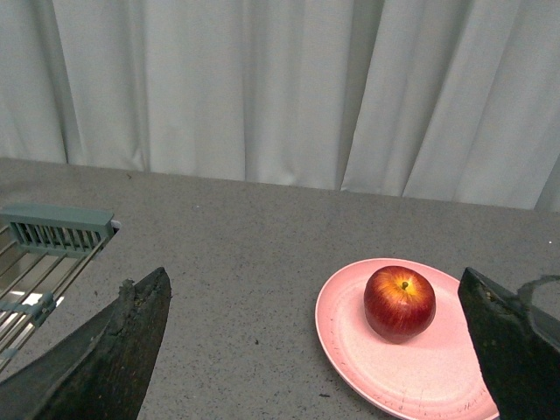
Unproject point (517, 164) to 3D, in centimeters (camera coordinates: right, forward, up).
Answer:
(44.9, 65.2, 9.6)

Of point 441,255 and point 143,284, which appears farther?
point 441,255

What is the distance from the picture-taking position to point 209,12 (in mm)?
567

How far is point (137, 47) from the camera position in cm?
62.1

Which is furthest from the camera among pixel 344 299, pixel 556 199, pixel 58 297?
pixel 556 199

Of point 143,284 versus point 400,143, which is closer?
point 143,284

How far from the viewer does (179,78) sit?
0.632 m

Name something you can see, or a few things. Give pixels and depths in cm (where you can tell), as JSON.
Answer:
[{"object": "apple", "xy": [398, 304], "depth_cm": 37.3}, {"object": "green-framed wire rack", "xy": [53, 236]}]

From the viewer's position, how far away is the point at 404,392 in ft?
1.184

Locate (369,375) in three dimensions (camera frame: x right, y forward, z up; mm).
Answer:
(97, 373, -173)

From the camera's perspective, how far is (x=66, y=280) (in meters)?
0.552

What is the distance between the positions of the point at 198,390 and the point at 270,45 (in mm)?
530

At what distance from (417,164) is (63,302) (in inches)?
24.62

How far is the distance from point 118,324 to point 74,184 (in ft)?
2.389

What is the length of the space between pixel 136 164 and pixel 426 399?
679 mm

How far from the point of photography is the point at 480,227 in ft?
2.102

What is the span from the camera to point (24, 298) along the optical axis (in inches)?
19.90

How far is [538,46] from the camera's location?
0.551 metres
